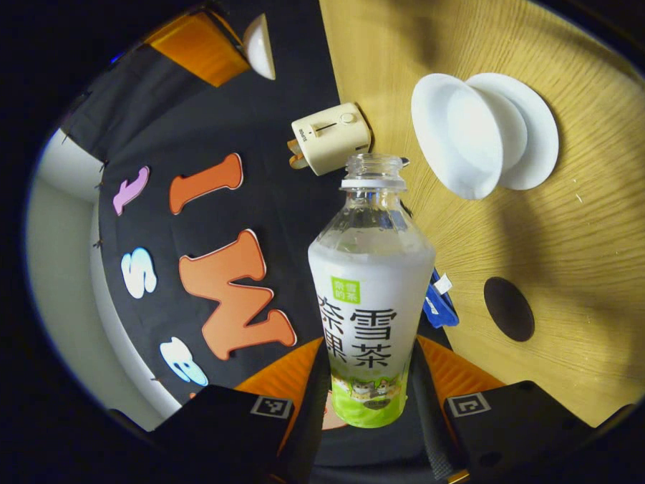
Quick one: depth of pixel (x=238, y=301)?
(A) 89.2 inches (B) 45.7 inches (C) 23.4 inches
(C)
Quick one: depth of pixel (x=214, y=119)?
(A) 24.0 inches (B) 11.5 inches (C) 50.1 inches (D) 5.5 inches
(A)
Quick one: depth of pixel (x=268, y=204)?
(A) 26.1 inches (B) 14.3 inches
(A)
